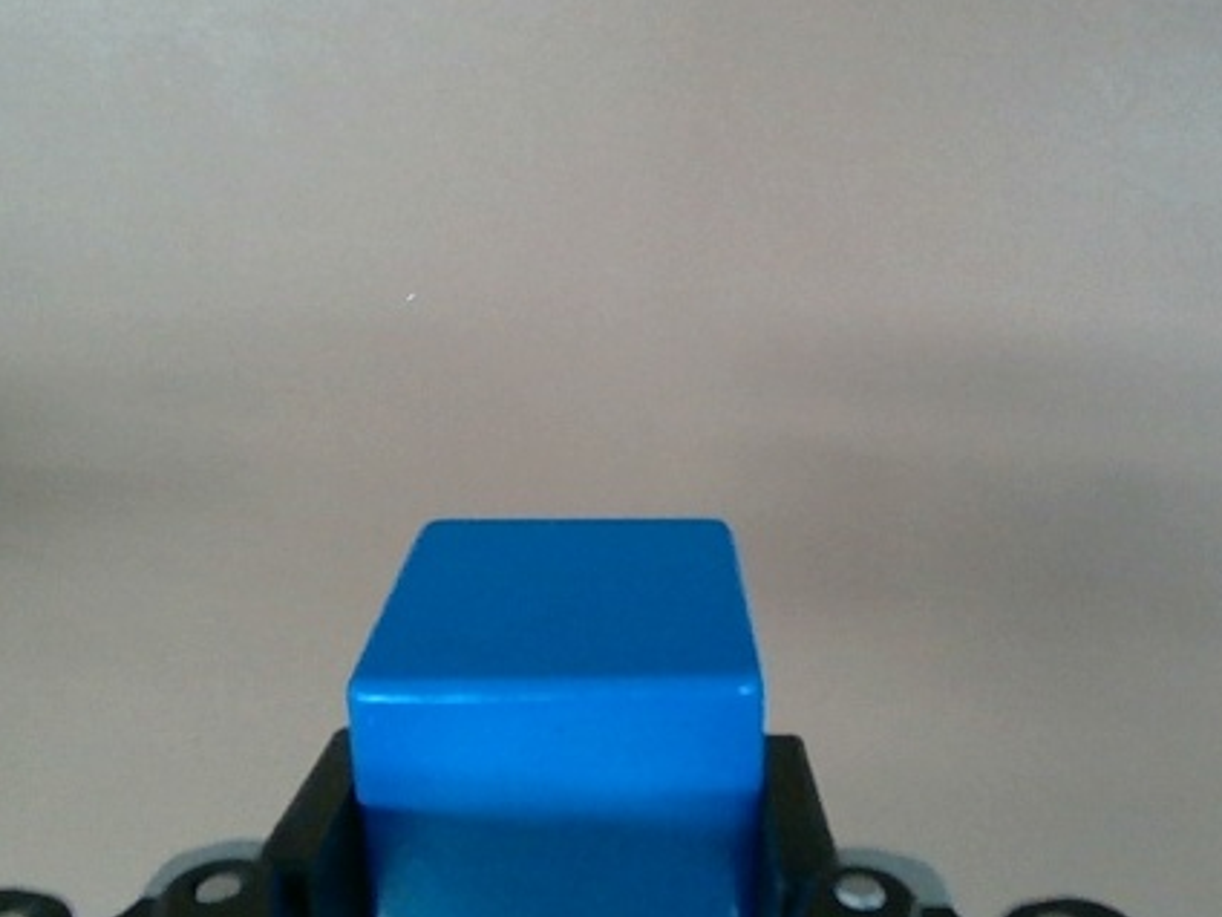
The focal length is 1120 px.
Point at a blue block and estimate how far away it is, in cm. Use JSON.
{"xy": [557, 690], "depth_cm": 13.0}
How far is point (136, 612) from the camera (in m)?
0.510
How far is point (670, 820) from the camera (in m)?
0.133
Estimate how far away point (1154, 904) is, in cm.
54.6
